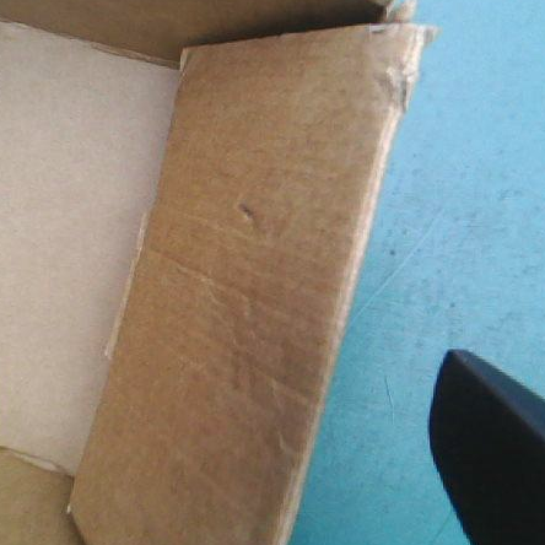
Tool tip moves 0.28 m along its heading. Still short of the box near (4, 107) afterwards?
no
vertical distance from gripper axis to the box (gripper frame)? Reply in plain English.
That's 0.031 m up, gripper frame.
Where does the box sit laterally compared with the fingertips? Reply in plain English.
It's 0.085 m to the left.
